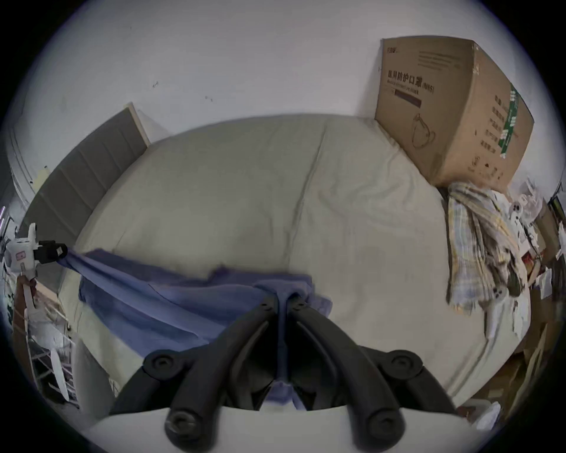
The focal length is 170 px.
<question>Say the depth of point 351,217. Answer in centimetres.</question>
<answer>32.2</answer>
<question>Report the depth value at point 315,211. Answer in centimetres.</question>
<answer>33.7</answer>
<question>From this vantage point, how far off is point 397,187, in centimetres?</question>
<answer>37.1</answer>
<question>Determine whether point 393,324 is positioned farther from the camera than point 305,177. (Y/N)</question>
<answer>N</answer>
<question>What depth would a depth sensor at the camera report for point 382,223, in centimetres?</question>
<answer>30.8</answer>
